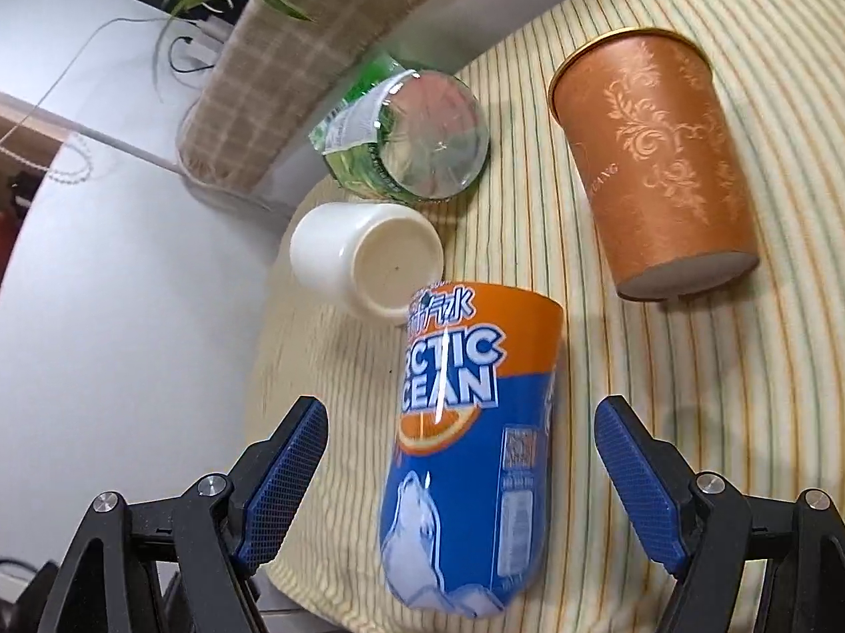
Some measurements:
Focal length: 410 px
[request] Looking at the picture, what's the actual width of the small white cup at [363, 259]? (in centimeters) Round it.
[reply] 6 cm, roughly.
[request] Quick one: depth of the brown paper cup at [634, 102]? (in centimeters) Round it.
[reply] I'd say 11 cm.
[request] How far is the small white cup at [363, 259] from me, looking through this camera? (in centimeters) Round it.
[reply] The depth is 21 cm.
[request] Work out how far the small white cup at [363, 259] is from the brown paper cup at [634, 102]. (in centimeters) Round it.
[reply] My estimate is 15 cm.
